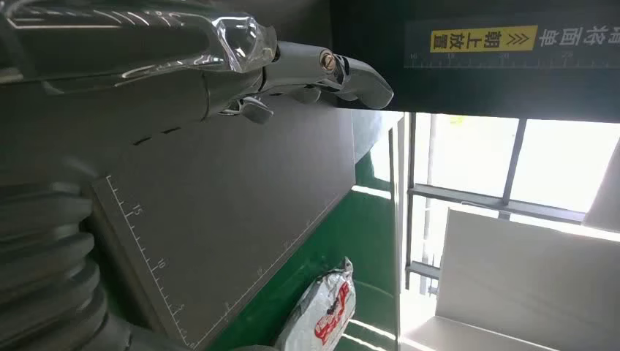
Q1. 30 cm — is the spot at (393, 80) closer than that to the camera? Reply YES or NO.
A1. NO

